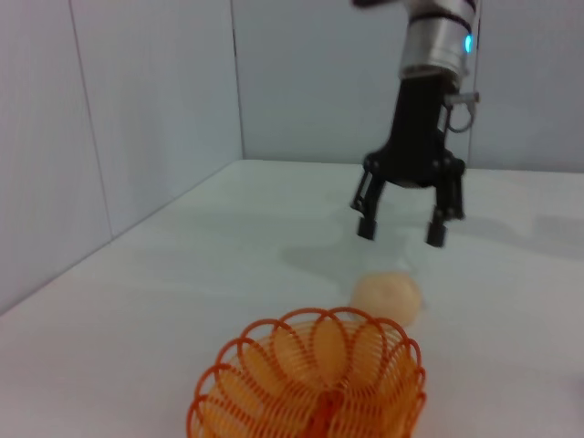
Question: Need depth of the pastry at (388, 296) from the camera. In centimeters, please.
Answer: It's 47.6 centimeters away.

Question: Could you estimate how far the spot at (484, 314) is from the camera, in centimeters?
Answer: Close to 49.8 centimeters.

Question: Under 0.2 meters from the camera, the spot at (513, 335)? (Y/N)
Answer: N

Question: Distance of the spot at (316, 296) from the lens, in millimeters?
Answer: Close to 536 millimeters.

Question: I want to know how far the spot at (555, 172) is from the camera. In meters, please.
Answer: Approximately 0.859 meters.

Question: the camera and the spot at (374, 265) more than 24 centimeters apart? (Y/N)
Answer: Y

